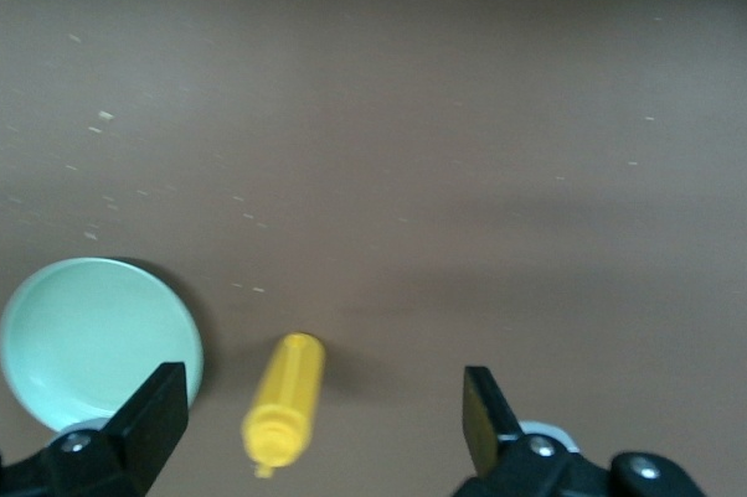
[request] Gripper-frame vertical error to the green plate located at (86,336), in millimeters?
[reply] 118 millimetres down
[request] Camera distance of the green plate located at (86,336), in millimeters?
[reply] 494 millimetres
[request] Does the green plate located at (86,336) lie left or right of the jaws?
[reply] Left
